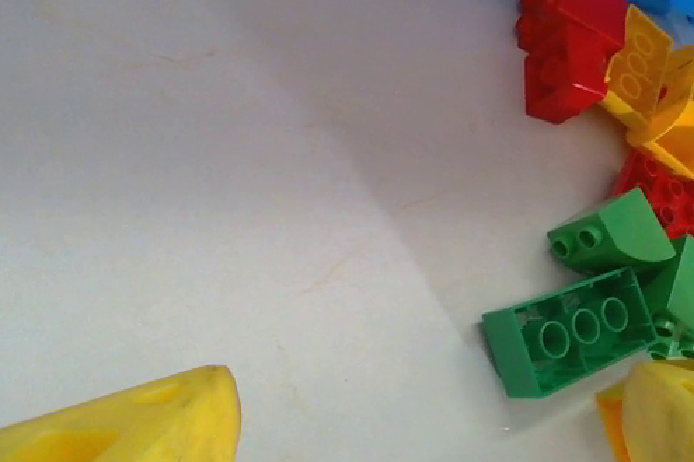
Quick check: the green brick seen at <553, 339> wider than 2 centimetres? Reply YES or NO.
YES
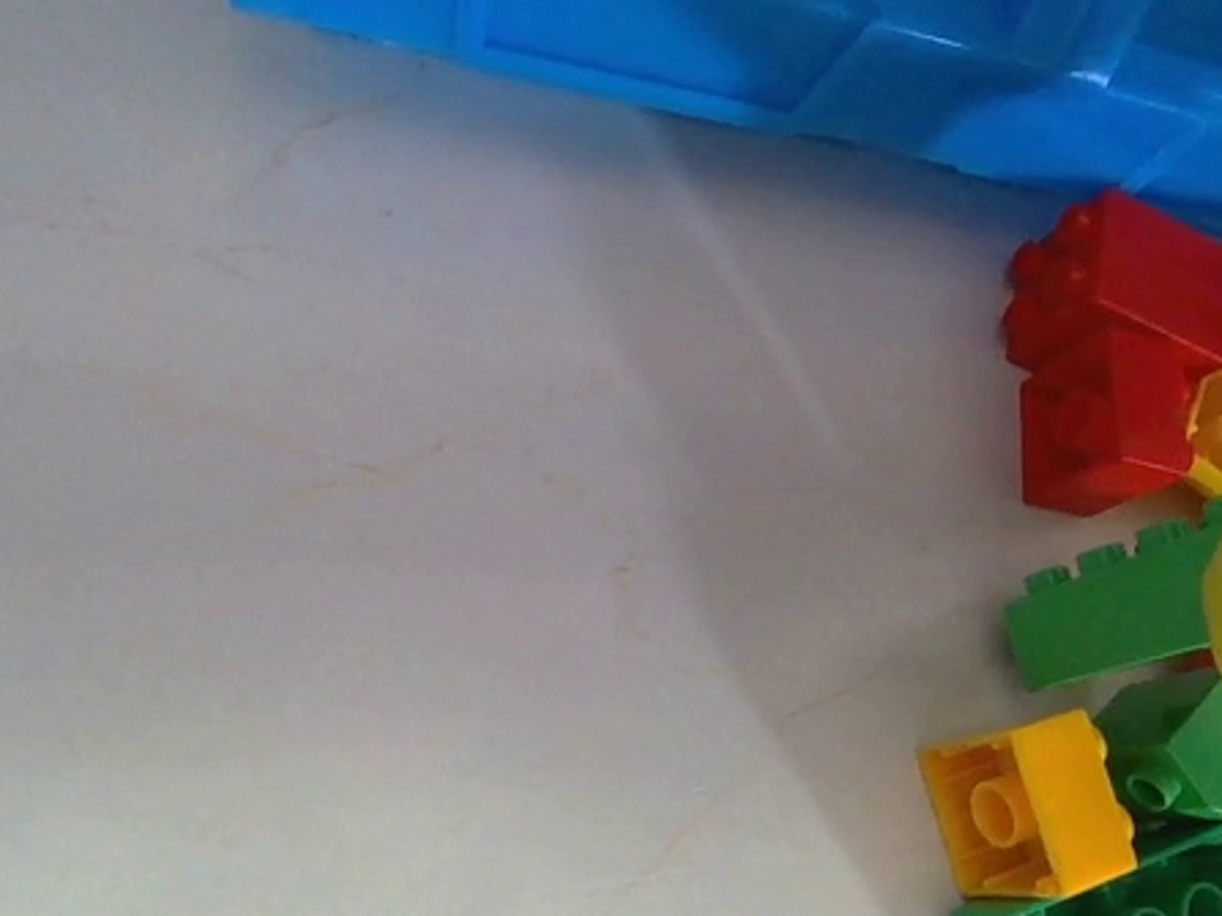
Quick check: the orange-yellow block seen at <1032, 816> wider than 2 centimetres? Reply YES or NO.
YES
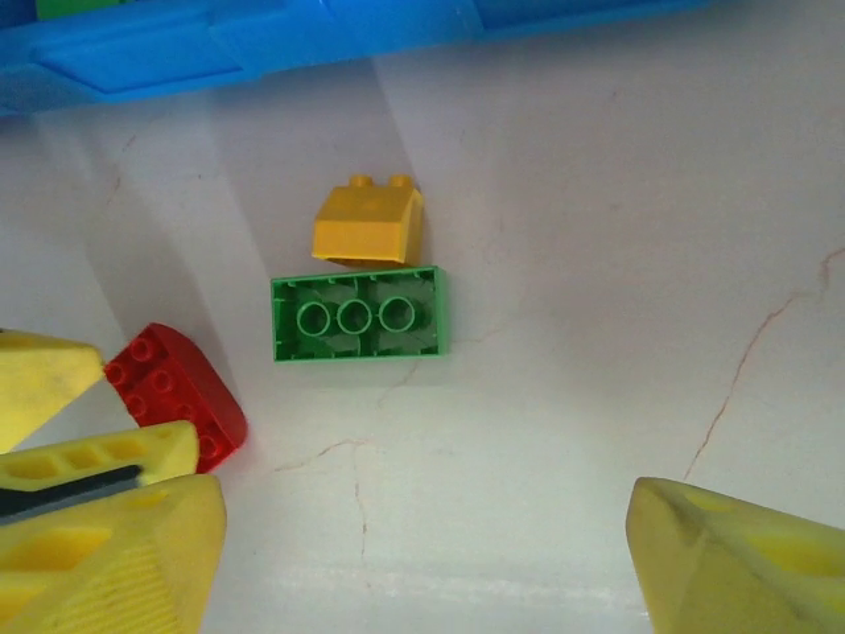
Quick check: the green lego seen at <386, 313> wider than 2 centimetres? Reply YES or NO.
YES
